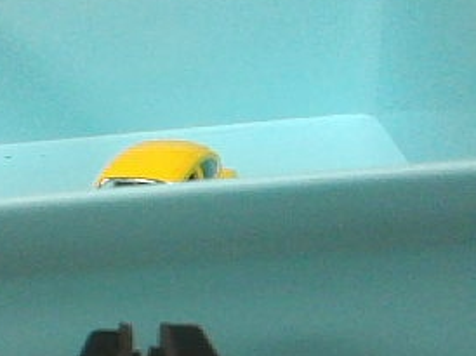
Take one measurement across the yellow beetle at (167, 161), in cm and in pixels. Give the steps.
True size ≈ 4.4 cm
Edges: (105, 166), (217, 157)
Size in the image = sqrt((217 - 105)^2 + (166 - 157)^2) = 112 px
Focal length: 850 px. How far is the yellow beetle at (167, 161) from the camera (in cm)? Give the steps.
Depth = focal length * true size / size in the image = 850 * 4.4 / 112 = 33.4 cm
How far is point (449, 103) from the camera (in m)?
0.324
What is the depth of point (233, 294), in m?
0.145
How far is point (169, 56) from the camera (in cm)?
43.2
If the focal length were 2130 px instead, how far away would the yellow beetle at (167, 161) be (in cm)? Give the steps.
Depth = focal length * true size / size in the image = 2130 * 4.4 / 112 = 83.7 cm
